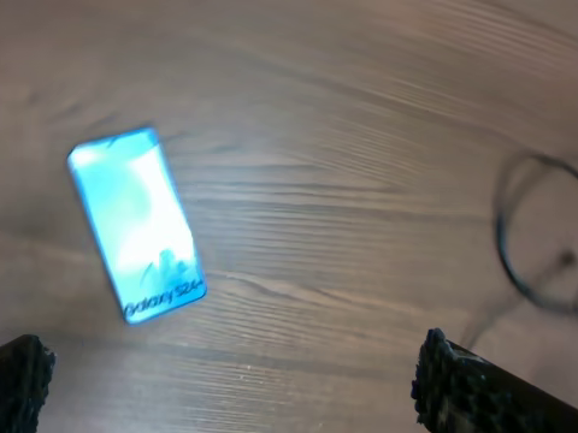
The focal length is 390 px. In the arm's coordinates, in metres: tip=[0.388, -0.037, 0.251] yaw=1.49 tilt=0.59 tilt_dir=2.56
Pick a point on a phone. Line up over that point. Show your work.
Phone: pixel (119, 170)
Going straight down, the gripper lands at: (145, 270)
Gap right in the picture ≈ -0.023 m
Gap up in the picture ≈ 0.086 m
Picture right, in the arm's axes = (cos(yaw), sin(yaw)) = (cos(1.49), sin(1.49)) = (0.081, 0.997)
Picture up, in the arm's axes = (-sin(yaw), cos(yaw)) = (-0.997, 0.081)
Move = gap right × picture right + gap up × picture up = -0.023 × (0.081, 0.997) + 0.086 × (-0.997, 0.081) = (-0.088, -0.016) m
Goal = tip + move = (0.388, -0.037) + (-0.088, -0.016) = (0.300, -0.053) m
Length of the move = √((-0.088)² + (-0.016)²) = 0.089 m
Already lined up (within 0.02 m)? 0.089 ≥ 0.02, so no
